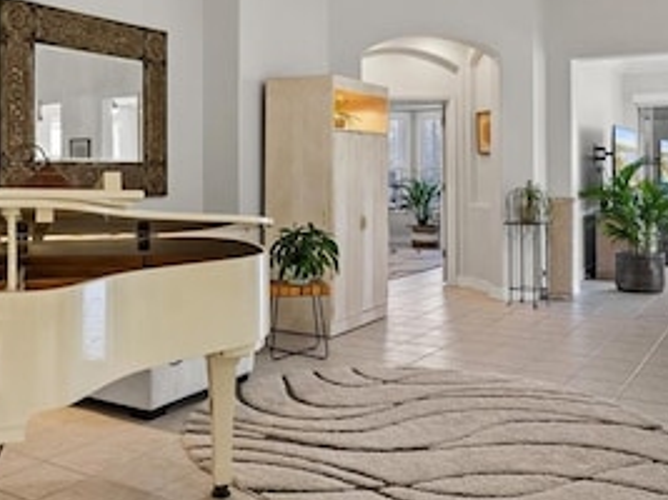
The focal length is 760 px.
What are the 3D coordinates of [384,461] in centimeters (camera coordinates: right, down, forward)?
(21, 95, 361)

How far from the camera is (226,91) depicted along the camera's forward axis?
6.12m

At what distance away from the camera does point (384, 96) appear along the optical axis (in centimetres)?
683

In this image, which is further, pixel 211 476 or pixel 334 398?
pixel 334 398

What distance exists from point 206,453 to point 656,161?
10216 millimetres

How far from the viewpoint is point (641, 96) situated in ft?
37.8

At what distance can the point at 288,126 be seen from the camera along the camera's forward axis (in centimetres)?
621

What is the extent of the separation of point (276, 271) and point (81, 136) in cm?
184

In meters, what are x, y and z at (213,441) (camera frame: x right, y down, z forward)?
(-0.51, 0.78, 3.17)

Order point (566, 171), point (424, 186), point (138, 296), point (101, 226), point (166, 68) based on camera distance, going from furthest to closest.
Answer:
point (424, 186) > point (566, 171) > point (166, 68) > point (101, 226) > point (138, 296)

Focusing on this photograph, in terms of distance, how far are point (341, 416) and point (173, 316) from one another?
74.3 inches

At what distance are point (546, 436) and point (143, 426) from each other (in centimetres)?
205

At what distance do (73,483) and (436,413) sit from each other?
194cm

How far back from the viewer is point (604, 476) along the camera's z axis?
3.52m

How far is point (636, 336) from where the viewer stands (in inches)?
255

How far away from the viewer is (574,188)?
8.36 metres

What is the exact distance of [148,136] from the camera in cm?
563

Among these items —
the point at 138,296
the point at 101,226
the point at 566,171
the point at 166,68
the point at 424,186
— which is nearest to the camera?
the point at 138,296

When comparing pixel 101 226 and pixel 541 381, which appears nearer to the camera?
pixel 101 226

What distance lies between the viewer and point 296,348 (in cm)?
587

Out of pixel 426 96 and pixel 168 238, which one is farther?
pixel 426 96

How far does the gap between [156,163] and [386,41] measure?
117 inches

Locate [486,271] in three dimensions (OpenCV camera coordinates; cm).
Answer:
(161, 20, 854)
